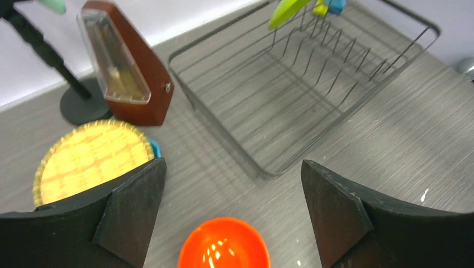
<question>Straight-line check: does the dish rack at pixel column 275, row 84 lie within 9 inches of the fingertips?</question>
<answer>no</answer>
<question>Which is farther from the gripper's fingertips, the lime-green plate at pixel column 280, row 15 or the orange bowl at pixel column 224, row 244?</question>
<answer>lime-green plate</answer>
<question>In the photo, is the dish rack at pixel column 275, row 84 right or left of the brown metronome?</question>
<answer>right</answer>
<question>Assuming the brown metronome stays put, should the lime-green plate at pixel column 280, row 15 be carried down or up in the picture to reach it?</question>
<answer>down</answer>
